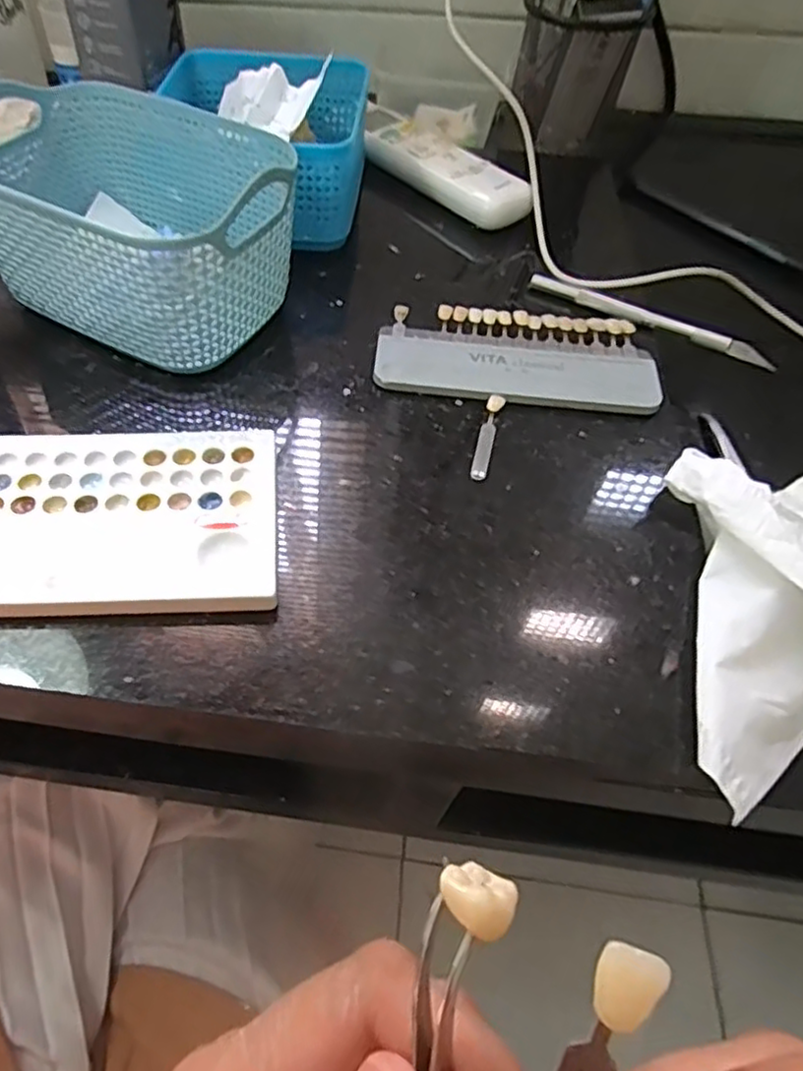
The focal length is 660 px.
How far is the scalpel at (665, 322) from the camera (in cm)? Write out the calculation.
Edges: (529, 280), (771, 363)
Actual size ≈ 15.0 cm
Apparent size = √((771 − 529)² + (363 − 280)²) = 256 px
Distance = focal length × actual size ÷ apparent size = 660 × 15.0 ÷ 256 = 38.7 cm
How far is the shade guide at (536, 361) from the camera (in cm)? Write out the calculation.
Edges: (375, 343), (657, 370)
Actual size ≈ 15.7 cm
Apparent size = √((657 − 375)² + (370 − 343)²) = 283 px
Distance = focal length × actual size ÷ apparent size = 660 × 15.7 ÷ 283 = 36.6 cm
